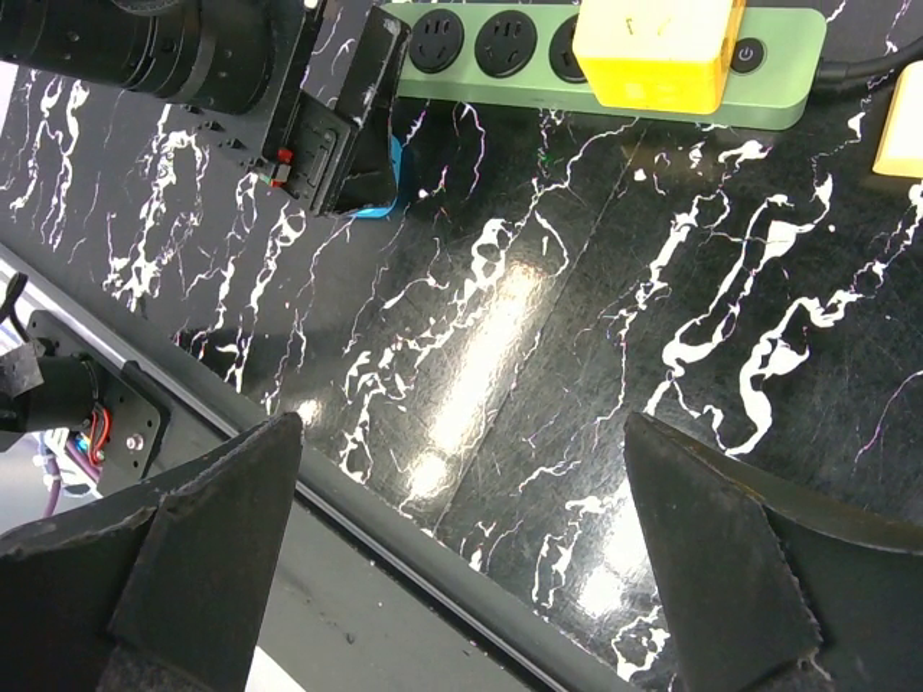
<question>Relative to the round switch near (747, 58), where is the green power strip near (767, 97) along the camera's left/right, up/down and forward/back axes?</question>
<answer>right by 0.8 centimetres, down by 2.0 centimetres, back by 0.3 centimetres</answer>
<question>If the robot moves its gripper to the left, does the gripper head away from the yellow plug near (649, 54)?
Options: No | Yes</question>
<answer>Yes</answer>
